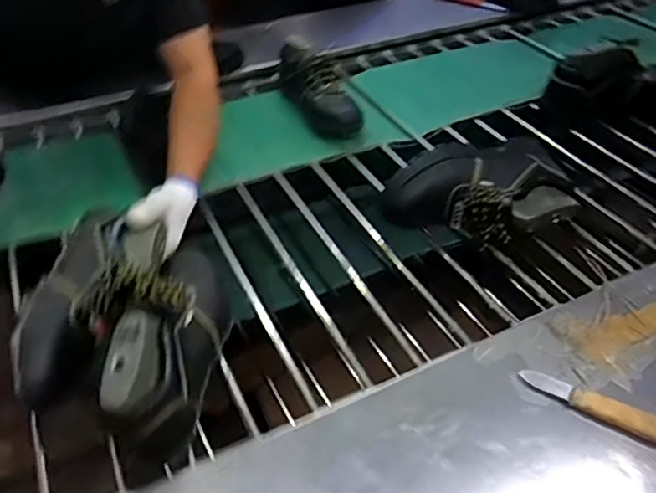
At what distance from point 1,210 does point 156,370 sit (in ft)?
1.69

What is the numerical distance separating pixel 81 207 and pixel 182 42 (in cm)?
30.7

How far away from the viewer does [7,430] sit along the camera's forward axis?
0.89m

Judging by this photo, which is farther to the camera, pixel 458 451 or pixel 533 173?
pixel 533 173

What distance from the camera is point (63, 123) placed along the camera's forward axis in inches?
45.17

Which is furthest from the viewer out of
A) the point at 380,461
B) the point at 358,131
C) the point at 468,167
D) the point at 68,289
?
the point at 358,131

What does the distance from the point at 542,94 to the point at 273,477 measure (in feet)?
2.92

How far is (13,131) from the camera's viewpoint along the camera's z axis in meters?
1.11

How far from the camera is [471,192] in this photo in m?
0.84

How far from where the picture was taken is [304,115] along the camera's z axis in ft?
3.69

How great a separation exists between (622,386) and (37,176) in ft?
3.09

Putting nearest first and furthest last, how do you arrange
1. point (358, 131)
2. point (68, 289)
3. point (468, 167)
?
point (68, 289), point (468, 167), point (358, 131)

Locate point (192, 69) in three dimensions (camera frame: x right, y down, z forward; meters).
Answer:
(-0.206, -0.270, 0.897)

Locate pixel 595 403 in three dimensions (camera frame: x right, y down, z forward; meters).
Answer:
(0.275, 0.162, 0.610)

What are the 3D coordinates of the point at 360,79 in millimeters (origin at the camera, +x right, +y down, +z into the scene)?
(70, -363, 1287)

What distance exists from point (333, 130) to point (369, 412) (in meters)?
0.62

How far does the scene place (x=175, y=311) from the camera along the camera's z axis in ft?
2.10

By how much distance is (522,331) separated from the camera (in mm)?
693

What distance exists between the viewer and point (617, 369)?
65.5 cm

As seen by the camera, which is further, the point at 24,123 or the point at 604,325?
the point at 24,123

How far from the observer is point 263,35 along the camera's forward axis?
142.6 cm

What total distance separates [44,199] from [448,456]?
2.449ft

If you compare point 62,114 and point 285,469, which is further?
point 62,114
